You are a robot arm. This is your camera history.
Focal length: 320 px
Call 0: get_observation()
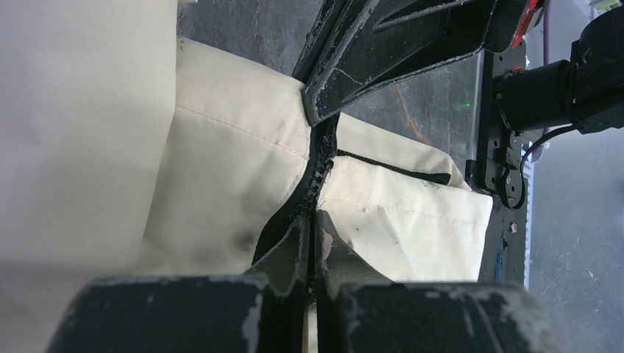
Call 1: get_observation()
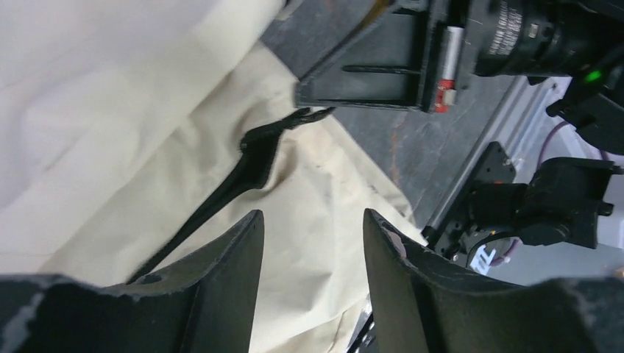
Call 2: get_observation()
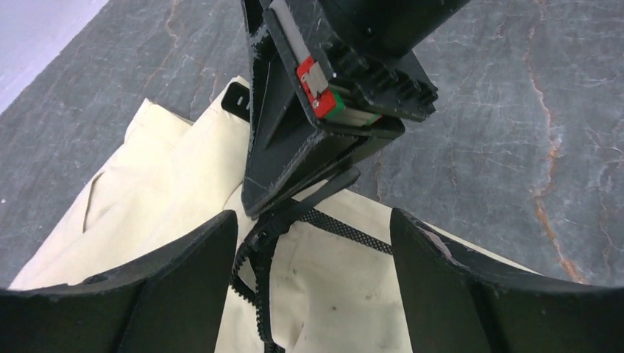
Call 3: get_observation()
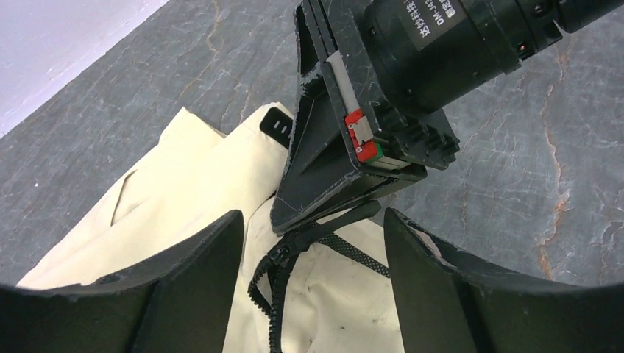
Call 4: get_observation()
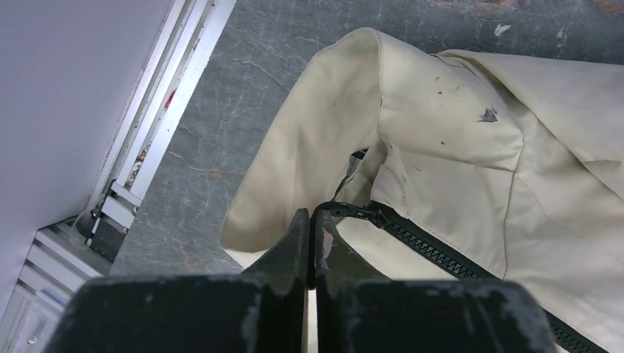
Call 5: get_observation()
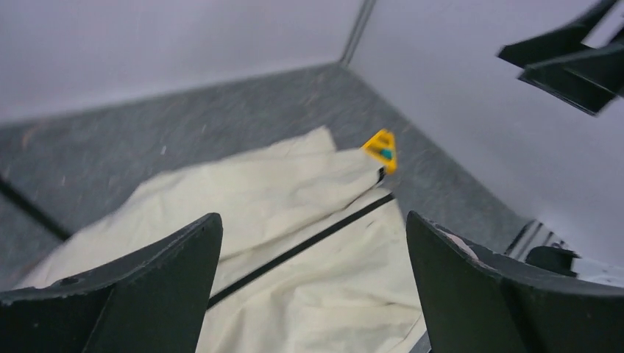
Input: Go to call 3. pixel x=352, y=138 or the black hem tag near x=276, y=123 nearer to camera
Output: That would be pixel x=352, y=138.
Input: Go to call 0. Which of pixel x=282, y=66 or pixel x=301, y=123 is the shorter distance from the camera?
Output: Looks like pixel x=301, y=123.
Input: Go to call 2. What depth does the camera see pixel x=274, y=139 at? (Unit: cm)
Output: It's about 14.8 cm away.
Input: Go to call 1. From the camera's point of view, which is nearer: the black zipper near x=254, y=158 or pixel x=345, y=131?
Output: The black zipper near x=254, y=158 is nearer the lens.
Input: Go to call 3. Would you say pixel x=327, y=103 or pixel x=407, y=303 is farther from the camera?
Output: Pixel x=327, y=103, I'd say.
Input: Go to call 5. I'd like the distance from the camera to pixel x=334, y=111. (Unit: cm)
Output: Somewhere near 82.9 cm.
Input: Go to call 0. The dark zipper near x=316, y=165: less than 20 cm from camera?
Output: Yes
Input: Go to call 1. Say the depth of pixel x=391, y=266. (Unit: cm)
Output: Somewhere near 9.3 cm.
